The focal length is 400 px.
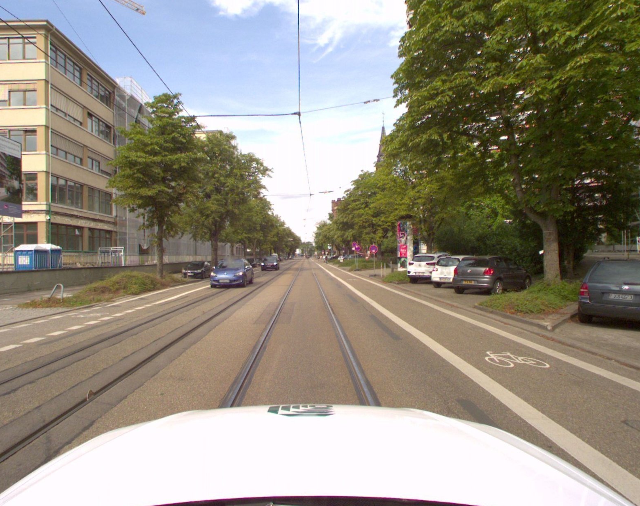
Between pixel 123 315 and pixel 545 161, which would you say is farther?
pixel 545 161

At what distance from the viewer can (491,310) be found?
1060cm

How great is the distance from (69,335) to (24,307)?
7.06 m

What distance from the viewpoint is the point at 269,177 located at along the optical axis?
3574 centimetres

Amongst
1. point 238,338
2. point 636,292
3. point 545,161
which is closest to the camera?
point 238,338

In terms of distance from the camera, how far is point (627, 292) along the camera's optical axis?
815cm

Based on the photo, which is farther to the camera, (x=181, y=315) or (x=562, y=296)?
(x=562, y=296)

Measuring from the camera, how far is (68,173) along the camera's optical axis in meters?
35.1

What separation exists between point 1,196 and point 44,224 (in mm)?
17854

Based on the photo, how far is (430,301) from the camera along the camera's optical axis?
1361cm

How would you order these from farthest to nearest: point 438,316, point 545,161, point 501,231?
1. point 501,231
2. point 545,161
3. point 438,316

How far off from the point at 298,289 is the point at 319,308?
6.92 meters

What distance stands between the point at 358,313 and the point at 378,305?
5.97ft

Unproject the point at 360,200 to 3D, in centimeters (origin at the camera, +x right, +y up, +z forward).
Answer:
(422, 563, 4390)

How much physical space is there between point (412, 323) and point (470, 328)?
1.18 metres

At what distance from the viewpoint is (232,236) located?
154ft

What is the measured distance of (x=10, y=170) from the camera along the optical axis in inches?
673

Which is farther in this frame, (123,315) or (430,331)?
(123,315)

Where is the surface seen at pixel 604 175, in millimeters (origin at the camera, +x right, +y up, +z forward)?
(10890, 2943, 16108)

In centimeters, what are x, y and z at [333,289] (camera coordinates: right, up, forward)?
(55, -166, 1830)

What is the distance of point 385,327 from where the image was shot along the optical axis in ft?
28.0

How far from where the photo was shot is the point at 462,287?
1592 cm

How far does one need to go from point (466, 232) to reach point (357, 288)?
52.0 ft
